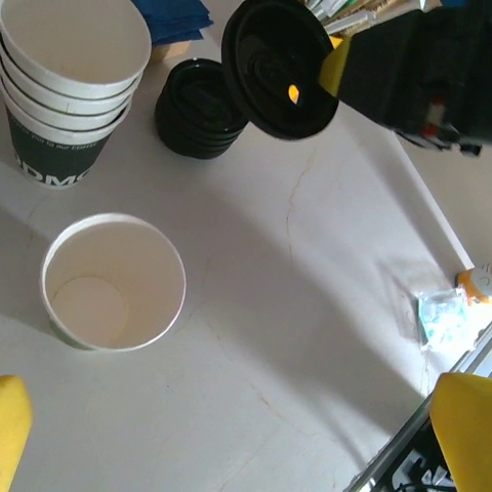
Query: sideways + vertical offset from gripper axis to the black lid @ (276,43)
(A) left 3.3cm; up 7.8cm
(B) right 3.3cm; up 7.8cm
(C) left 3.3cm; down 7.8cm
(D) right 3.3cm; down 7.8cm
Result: (B) right 3.3cm; up 7.8cm
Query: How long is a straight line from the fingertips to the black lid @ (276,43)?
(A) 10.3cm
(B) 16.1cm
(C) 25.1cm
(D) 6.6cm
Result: (C) 25.1cm
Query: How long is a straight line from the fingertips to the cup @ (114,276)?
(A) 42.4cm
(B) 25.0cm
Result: (B) 25.0cm
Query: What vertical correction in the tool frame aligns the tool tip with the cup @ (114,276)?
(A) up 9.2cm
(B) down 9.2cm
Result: (B) down 9.2cm
